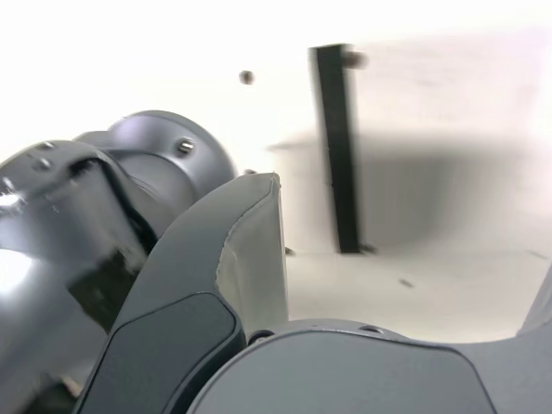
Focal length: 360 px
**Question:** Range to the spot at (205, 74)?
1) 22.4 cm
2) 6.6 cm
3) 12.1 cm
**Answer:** 1

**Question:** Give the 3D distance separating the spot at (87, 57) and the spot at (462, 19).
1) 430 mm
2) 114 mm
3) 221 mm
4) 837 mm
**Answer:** 3

